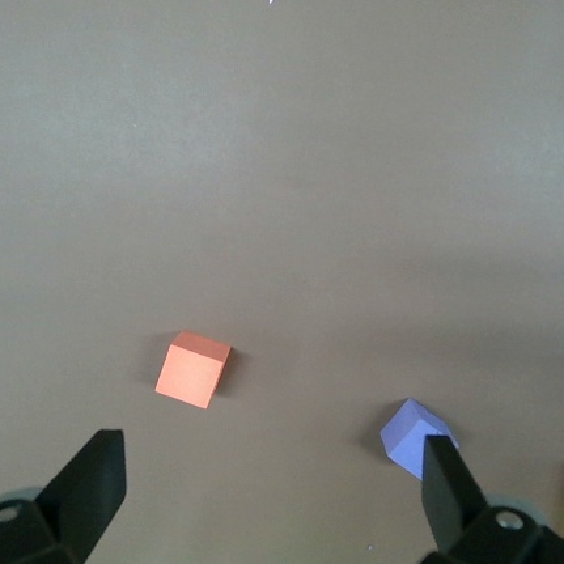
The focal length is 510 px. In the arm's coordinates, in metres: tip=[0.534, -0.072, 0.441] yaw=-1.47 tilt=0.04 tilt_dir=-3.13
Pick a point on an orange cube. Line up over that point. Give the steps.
Orange cube: pixel (195, 357)
Where the gripper would land: (299, 273)
Error right in the picture: about -0.117 m
Error up in the picture: about -0.086 m
Picture right, in the arm's axes = (cos(yaw), sin(yaw)) = (cos(-1.47), sin(-1.47)) = (0.101, -0.995)
Picture up, in the arm's axes = (-sin(yaw), cos(yaw)) = (0.995, 0.101)
Move = error right * picture right + error up * picture up = -0.117 * (0.101, -0.995) + (-0.086) * (0.995, 0.101) = (-0.097, 0.108) m
New position = tip + move = (0.534, -0.072) + (-0.097, 0.108) = (0.437, 0.036) m
Length of the move = sqrt((-0.097)^2 + 0.108^2) = 0.145 m
Already lined up (within 0.02 m)? 0.145 >= 0.02, so no
